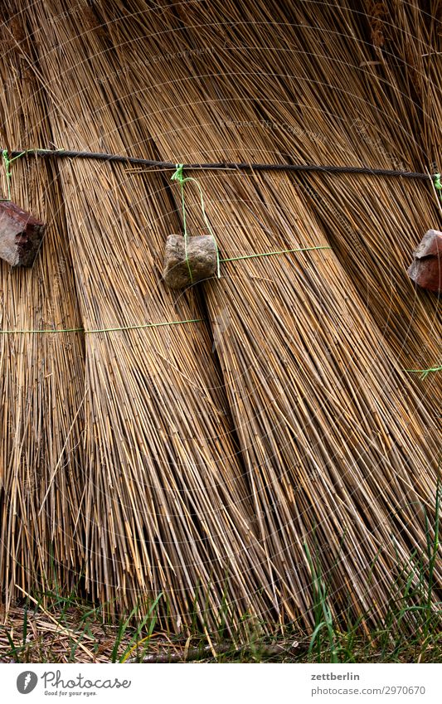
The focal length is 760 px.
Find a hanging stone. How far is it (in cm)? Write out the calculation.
Location: (193, 261)
Edges: (163, 279), (214, 241)
Size in pixels = sqrt((214 - 163)^2 + (279 - 241)^2) = 64 px
Actual size: about 16.0 cm
Depth = focal length * actual size / size in pixels = 760 * 16.0 / 64 = 190.0 cm
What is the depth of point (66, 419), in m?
1.96
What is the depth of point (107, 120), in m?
2.08
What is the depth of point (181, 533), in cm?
178.9
